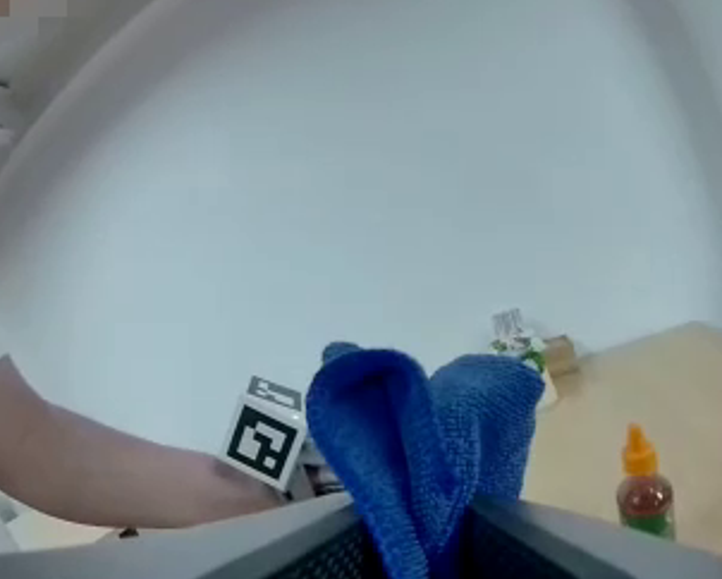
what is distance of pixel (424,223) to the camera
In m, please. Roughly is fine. 1.03 m.
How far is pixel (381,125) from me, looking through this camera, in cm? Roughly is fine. 105 cm.
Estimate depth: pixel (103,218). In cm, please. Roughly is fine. 147 cm.
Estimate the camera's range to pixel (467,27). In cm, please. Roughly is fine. 95 cm.
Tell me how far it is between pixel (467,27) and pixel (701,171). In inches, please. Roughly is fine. 33 in.
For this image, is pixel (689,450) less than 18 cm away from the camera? No.
